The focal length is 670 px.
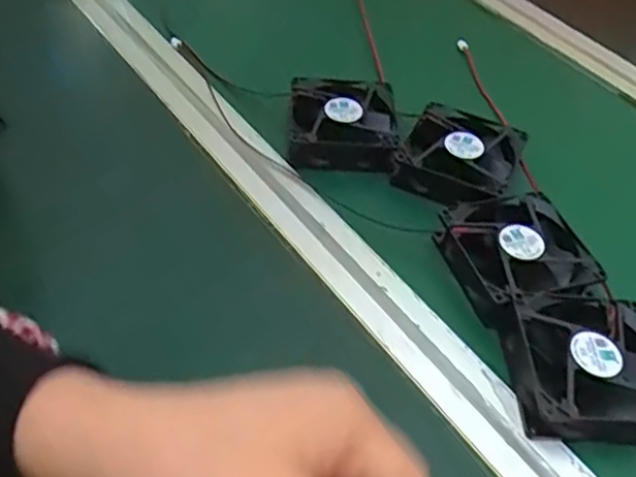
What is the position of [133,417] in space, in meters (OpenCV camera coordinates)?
(-0.061, 0.059, 0.220)

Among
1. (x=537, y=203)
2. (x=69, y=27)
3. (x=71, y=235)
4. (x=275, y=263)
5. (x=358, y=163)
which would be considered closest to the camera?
(x=537, y=203)

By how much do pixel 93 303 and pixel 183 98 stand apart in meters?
0.21

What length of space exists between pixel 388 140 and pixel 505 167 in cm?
8.8

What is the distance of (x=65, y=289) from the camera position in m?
0.57

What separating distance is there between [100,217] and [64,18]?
409 mm

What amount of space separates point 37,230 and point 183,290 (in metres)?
0.19

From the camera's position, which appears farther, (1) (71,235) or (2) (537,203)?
(1) (71,235)

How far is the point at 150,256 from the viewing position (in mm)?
605

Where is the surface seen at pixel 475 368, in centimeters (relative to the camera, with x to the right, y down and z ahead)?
(9.0, 7.4, 38.0)

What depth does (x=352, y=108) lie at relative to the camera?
0.50 m

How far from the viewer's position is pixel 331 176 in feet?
1.61

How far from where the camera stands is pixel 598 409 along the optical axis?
0.34 meters

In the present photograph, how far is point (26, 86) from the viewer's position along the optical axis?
88.8cm

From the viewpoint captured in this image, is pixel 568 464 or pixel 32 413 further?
pixel 568 464

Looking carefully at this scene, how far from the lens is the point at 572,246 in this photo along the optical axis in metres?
0.43

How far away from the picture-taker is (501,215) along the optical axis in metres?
0.44

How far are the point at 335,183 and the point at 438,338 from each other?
155 mm

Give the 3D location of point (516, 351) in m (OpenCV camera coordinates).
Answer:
(0.113, 0.064, 0.379)

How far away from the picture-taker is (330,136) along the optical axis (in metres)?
0.47

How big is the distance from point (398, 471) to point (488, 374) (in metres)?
0.16

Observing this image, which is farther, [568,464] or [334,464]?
[568,464]

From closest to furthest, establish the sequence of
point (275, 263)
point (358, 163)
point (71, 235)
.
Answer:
point (358, 163), point (71, 235), point (275, 263)
